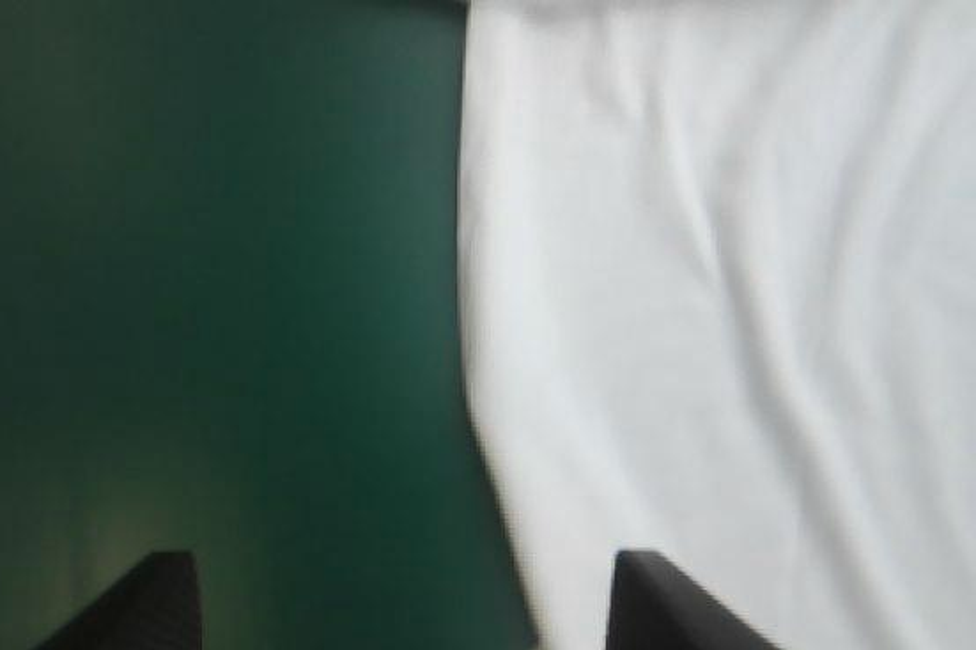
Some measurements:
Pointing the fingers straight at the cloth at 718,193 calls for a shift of 106 mm right and 26 mm up.
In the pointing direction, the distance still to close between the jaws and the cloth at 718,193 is 197 mm.
